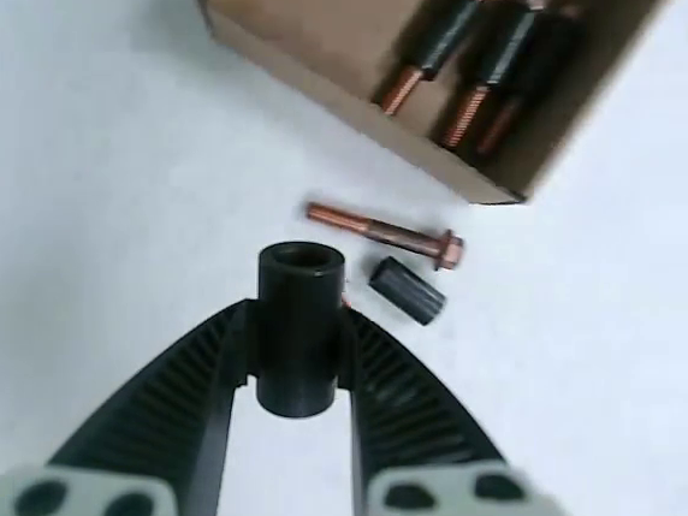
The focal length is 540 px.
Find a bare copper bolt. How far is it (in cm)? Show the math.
Position in the image: (381, 230)
Edge pixels: (324, 224), (463, 254)
Span in pixels = sqrt((463 - 324)^2 + (254 - 224)^2) = 142 px
Real span: about 6.5 cm
Depth = focal length * real span / span in pixels = 540 * 6.5 / 142 = 24.7 cm
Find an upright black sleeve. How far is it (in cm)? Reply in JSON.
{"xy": [300, 359], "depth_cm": 11.9}
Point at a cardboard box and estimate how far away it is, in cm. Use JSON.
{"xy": [315, 5], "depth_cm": 25.0}
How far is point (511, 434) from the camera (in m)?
0.271
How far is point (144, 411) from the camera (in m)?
0.091
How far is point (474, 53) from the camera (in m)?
0.255
